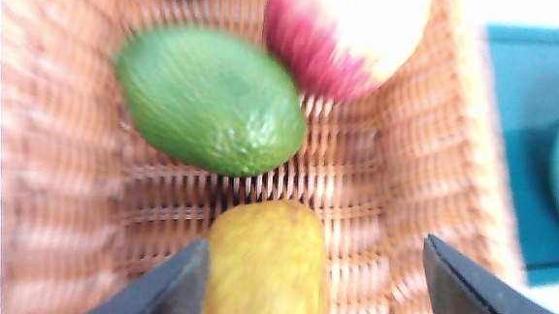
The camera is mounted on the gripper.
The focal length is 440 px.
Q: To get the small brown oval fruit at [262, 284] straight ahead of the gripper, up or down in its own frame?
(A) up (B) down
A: B
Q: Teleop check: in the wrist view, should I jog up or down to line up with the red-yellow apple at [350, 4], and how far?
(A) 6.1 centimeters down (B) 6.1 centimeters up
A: B
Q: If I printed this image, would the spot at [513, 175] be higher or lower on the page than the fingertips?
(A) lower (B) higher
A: B
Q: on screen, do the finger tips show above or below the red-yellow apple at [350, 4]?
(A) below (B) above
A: A
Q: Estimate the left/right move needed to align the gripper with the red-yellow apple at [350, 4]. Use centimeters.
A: 1.2 centimeters to the right
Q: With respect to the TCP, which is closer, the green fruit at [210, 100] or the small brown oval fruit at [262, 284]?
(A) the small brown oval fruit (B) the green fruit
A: A
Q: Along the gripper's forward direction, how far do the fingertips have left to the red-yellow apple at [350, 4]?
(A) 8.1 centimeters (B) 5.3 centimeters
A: A
